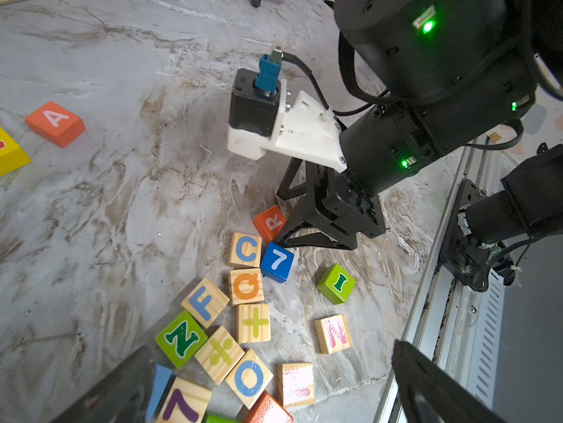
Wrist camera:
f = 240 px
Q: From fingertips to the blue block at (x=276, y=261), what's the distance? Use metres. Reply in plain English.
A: Around 0.146 meters to the blue block at (x=276, y=261).
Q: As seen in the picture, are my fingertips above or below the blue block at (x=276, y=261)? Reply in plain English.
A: The fingertips appear below the blue block at (x=276, y=261) in the picture.
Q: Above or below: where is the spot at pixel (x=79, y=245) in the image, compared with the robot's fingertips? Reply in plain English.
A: In the image, the spot at pixel (x=79, y=245) is above the robot's fingertips.
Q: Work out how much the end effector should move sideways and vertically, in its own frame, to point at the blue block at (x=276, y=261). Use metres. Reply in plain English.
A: The gripper should go 0.001 meters right and 0.056 meters down.
